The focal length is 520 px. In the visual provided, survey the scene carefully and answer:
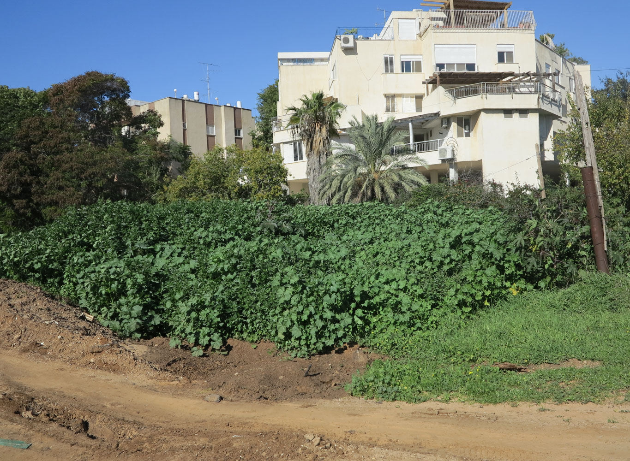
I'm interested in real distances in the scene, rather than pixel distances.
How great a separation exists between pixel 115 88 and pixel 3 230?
46.6ft

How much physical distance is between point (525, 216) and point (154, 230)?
7327 millimetres

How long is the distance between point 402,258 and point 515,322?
6.82 ft

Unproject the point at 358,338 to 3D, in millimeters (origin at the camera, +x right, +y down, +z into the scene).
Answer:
(606, 1512, 7199)

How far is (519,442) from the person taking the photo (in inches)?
177

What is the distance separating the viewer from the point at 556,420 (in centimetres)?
493

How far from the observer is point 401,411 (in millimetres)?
5383

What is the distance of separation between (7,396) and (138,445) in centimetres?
174

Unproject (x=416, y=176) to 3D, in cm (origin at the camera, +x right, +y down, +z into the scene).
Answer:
(460, -245, 2344)

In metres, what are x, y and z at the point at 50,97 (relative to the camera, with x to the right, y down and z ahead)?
(-17.12, -8.58, 33.31)

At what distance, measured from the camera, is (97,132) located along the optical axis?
33.5 metres

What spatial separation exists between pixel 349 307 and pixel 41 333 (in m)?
4.37

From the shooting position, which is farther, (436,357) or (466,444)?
(436,357)

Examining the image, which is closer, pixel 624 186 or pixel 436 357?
pixel 436 357

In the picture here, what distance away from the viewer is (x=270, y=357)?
6.98 m

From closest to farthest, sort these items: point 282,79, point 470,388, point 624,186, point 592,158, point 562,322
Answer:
point 470,388, point 562,322, point 592,158, point 624,186, point 282,79

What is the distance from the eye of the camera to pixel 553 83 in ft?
101

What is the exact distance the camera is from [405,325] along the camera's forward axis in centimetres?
748

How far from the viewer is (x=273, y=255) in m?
8.00

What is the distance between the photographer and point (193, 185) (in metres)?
31.0

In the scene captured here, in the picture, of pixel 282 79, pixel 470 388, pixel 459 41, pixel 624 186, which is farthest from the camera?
pixel 282 79

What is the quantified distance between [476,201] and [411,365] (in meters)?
13.1

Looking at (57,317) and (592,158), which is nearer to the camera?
(57,317)
